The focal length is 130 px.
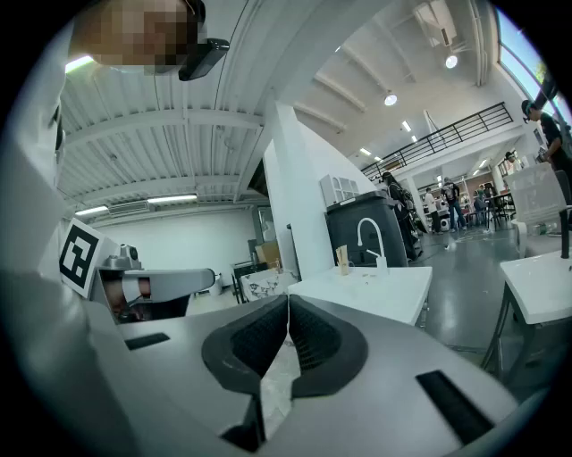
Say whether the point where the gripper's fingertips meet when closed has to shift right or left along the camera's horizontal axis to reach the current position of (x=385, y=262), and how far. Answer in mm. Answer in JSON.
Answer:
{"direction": "right", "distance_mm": 545}

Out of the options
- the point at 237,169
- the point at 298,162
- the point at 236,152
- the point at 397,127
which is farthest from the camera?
the point at 397,127

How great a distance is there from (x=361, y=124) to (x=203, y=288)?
6974mm

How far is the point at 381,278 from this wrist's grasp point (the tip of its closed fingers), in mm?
787

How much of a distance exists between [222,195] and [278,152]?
3.188 meters

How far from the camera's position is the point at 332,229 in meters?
1.200

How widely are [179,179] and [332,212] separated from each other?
318.1 centimetres

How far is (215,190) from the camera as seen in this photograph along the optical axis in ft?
11.259

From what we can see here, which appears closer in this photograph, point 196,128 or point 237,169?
point 196,128

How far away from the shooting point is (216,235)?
3851 mm

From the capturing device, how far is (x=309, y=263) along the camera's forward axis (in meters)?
1.076

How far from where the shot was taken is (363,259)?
3.211ft

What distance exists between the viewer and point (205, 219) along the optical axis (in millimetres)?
3785

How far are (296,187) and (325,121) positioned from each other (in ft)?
18.747

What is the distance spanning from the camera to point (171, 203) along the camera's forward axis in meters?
3.252

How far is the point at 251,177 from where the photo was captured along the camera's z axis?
281.8cm

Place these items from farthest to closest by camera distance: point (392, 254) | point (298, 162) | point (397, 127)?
point (397, 127), point (298, 162), point (392, 254)

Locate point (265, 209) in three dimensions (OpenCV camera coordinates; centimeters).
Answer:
(-49.6, -44.4, 284.6)

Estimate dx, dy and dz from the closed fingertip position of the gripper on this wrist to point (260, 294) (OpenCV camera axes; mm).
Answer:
(-237, 498, 973)

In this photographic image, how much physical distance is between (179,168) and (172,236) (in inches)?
89.18

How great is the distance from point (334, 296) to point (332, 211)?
2.443 feet

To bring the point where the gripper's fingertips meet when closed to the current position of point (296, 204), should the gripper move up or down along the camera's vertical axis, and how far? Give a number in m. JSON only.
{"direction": "up", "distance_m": 0.264}

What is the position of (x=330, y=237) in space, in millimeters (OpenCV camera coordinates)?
(390, 75, 1243)

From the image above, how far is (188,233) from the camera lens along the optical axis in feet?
11.557

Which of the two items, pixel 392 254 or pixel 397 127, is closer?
pixel 392 254

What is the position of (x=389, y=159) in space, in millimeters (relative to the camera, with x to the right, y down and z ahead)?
(3982, -2817, 4275)

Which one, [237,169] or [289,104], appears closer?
[289,104]
